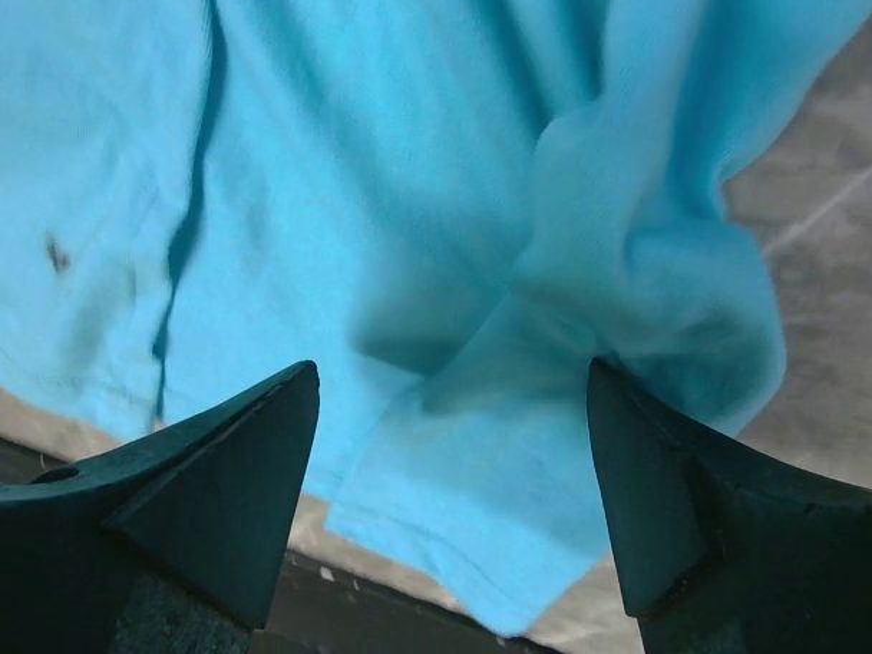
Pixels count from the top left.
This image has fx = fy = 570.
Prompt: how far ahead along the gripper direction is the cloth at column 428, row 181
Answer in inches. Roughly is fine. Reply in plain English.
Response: The axial distance from the jaws to the cloth at column 428, row 181 is 1 inch.

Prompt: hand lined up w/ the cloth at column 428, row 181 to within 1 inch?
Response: no

